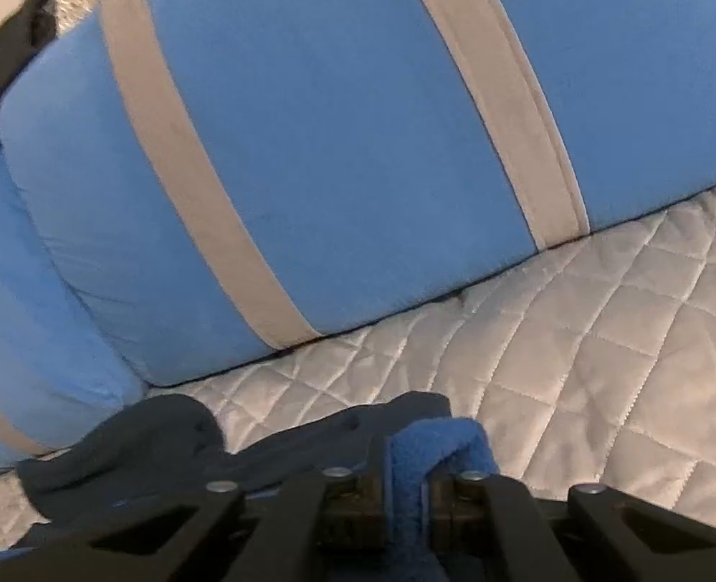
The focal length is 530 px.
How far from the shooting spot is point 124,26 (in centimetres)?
33.6

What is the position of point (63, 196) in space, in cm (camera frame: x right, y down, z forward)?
(-24.7, -8.1, 39.3)

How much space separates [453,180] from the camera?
13.36 inches

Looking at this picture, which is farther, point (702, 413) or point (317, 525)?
point (702, 413)

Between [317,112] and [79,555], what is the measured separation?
310 millimetres

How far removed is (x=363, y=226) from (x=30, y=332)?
1.125ft

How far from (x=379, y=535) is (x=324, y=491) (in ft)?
0.045

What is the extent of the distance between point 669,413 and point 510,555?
0.228 metres

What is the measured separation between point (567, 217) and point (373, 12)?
18.8cm

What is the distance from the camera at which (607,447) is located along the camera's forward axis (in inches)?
9.75

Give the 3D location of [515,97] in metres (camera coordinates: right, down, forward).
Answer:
(0.096, -0.122, 0.307)

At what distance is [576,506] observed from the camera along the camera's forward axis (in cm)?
7.7

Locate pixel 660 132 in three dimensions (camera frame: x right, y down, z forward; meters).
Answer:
(0.199, -0.109, 0.304)

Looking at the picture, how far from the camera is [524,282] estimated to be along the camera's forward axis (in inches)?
13.76

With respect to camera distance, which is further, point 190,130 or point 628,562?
point 190,130

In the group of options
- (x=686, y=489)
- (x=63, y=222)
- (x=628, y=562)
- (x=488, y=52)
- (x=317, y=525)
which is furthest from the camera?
(x=63, y=222)

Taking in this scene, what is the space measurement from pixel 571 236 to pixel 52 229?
0.422 meters

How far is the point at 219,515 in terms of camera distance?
0.076 metres

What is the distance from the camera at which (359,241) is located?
1.210ft

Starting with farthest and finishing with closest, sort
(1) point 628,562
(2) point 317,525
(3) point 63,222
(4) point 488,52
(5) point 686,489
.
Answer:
(3) point 63,222 → (4) point 488,52 → (5) point 686,489 → (2) point 317,525 → (1) point 628,562

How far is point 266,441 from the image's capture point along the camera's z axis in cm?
34.9

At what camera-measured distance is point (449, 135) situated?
32.5 centimetres

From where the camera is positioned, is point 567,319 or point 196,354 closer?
point 567,319
